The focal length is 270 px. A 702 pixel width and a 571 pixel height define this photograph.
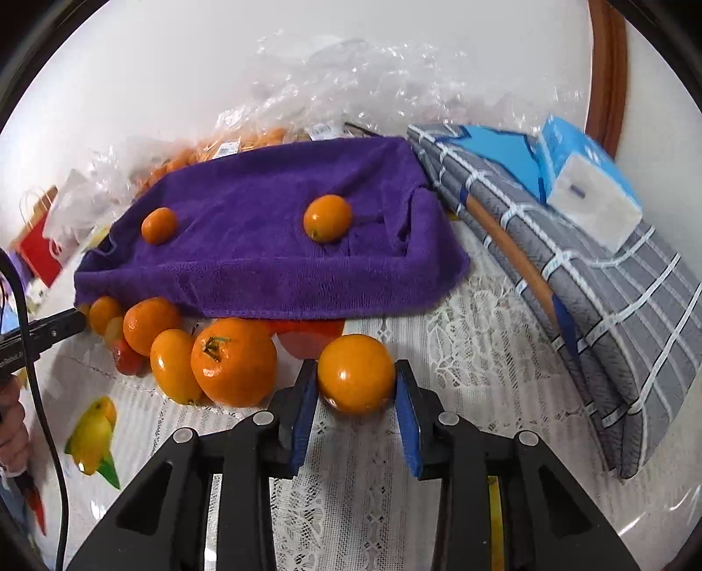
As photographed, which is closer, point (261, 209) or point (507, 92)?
point (261, 209)

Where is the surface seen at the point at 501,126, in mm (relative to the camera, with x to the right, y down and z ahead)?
(215, -256, 298)

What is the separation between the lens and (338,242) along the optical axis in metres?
0.18

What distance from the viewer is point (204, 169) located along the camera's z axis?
0.28m

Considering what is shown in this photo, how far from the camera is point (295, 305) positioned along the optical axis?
142 mm

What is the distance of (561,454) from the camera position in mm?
85

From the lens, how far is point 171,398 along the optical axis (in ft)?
0.37

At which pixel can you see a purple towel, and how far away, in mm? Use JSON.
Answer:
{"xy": [264, 264], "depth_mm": 131}

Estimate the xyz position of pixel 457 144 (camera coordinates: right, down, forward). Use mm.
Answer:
(90, -137, 200)

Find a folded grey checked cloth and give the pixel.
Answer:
[592, 284]

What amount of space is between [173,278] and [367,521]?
166 millimetres

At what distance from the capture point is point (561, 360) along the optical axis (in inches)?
4.54

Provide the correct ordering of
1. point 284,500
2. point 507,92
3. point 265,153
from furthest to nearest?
point 507,92, point 265,153, point 284,500

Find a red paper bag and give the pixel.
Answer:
(39, 249)

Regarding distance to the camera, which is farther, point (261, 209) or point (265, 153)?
point (265, 153)

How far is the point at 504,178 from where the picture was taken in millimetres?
171

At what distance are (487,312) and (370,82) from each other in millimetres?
361

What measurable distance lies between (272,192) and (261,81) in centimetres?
26.9

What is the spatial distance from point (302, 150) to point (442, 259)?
0.22 metres

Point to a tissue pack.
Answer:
(588,193)

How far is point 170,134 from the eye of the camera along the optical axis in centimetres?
38.2
